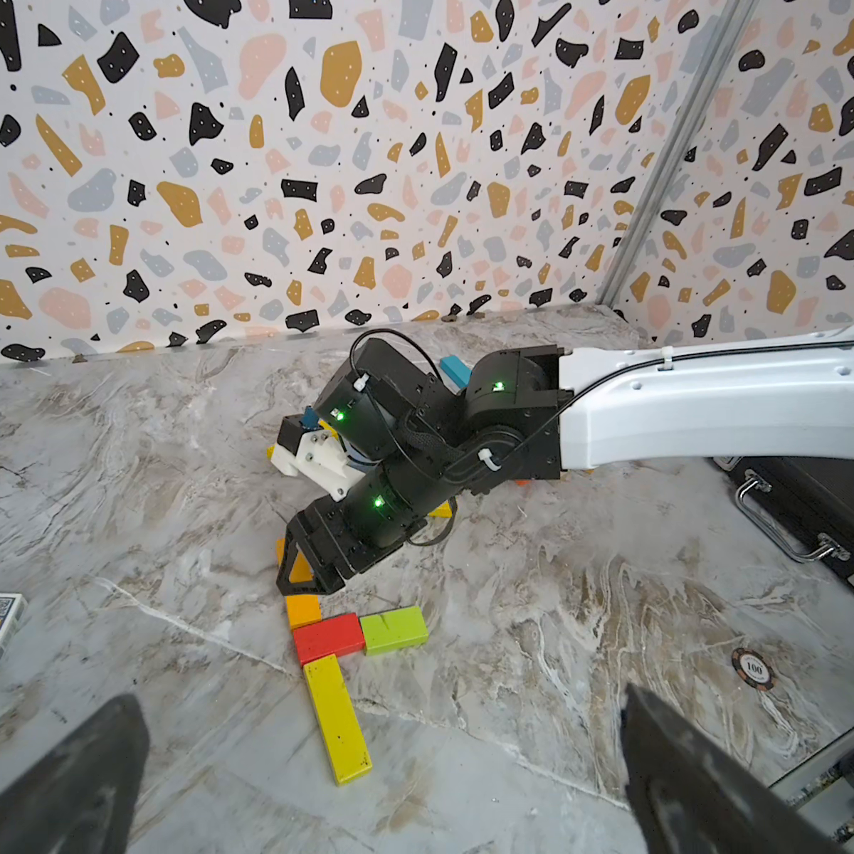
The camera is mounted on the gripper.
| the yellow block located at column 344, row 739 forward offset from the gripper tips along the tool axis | 18 centimetres |
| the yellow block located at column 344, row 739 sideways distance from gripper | Left: 3 centimetres |
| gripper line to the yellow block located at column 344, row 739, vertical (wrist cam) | Down: 28 centimetres |
